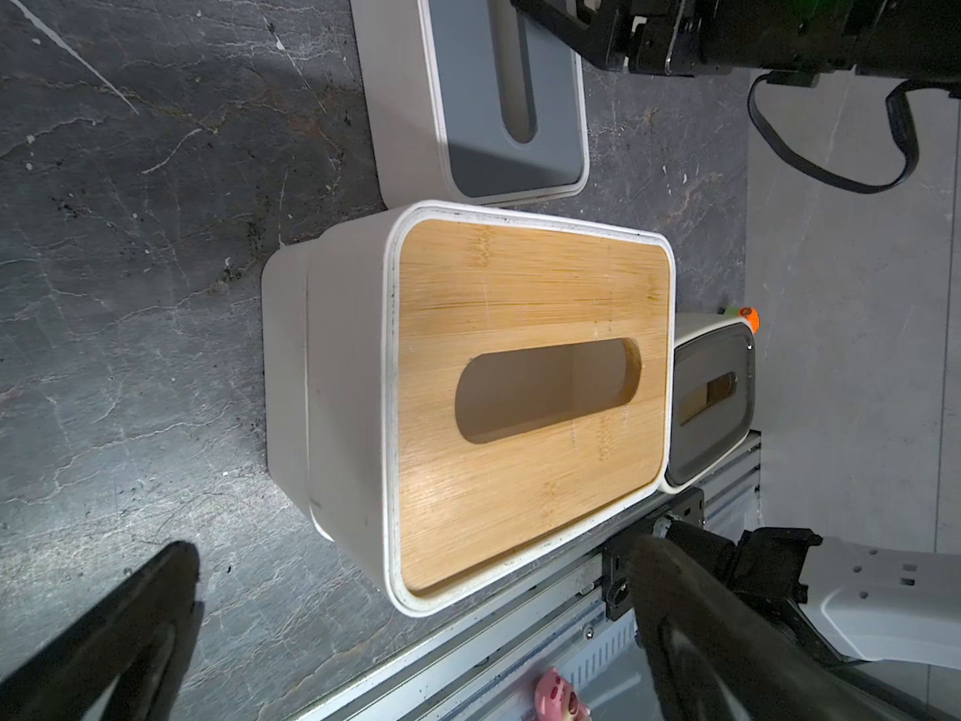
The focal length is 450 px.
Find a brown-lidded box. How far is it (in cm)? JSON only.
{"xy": [539, 483], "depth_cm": 17.4}
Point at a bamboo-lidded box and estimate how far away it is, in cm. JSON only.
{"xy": [527, 295], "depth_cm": 16.4}
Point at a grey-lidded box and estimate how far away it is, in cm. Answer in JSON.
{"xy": [479, 74], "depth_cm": 22.3}
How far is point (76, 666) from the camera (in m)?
0.064
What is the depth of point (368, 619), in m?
0.267
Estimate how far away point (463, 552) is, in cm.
15.2
